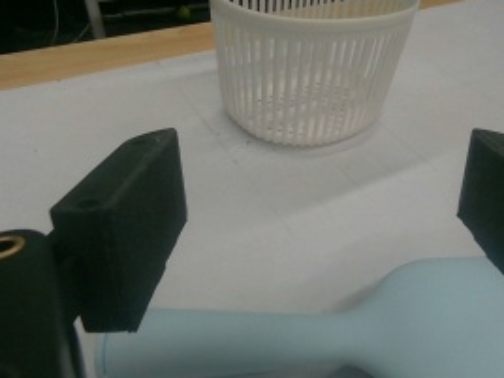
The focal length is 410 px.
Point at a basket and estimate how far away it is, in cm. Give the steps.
Location: (318, 66)
Edges: (217, 50), (399, 50)
Span in pixels = 399 − 217 = 182 px
Actual span ≈ 11.8 cm
Distance = focal length × actual span / span in pixels = 410 × 11.8 / 182 = 26.6 cm
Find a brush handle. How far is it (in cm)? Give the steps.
Location: (190, 345)
Edges: (98, 347), (346, 347)
Span in pixels = 346 − 98 = 248 px
Actual span ≈ 9.8 cm
Distance = focal length × actual span / span in pixels = 410 × 9.8 / 248 = 16.2 cm
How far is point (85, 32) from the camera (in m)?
1.505
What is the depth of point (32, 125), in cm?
27.8
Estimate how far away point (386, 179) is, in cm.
27.8
